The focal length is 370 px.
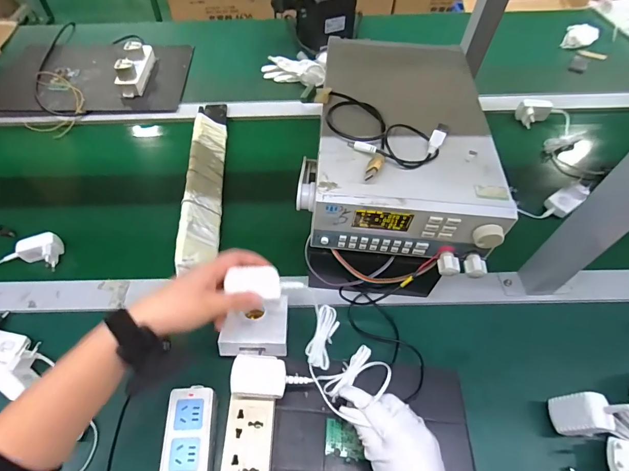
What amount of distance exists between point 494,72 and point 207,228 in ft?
3.214

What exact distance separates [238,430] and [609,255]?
1.863 metres

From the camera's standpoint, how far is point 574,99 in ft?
2.777

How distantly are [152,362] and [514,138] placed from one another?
82.2 centimetres

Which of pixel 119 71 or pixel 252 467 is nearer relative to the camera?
pixel 252 467

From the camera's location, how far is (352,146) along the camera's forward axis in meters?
0.450

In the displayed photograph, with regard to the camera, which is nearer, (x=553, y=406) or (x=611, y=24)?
(x=553, y=406)

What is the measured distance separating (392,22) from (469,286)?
2.688 ft

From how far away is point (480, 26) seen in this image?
0.693 m

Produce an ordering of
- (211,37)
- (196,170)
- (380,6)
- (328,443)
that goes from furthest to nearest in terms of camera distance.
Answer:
(380,6) > (211,37) > (196,170) > (328,443)

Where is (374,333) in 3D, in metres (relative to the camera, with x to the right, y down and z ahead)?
(0.084, 0.138, 0.535)

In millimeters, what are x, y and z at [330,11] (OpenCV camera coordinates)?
(34, -527, 878)

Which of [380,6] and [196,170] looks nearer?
[196,170]

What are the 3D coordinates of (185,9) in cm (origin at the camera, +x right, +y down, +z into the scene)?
(-68.6, -119.6, 191.9)

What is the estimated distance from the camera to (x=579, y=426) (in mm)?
442

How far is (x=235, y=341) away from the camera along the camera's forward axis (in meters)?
0.475

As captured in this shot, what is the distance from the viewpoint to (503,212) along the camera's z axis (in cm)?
41.3

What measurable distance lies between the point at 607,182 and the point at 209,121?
639 mm

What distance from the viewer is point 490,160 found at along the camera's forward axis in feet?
1.502

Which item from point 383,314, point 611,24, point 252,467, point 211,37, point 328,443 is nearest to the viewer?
point 252,467

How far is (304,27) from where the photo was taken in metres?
0.954

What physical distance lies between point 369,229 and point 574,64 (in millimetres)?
876

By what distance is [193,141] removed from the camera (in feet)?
2.263
